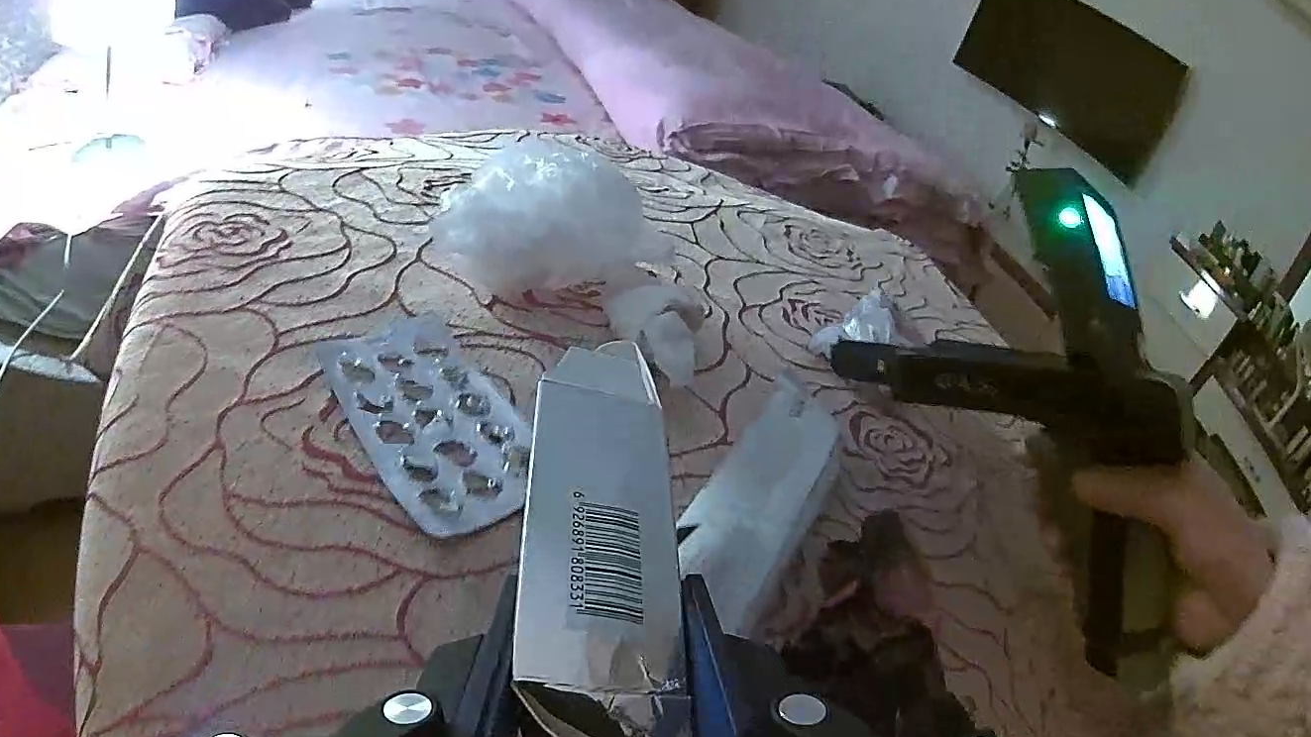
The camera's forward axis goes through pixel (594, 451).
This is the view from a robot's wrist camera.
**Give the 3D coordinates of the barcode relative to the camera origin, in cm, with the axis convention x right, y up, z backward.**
[0.1, -1.7, -11.4]

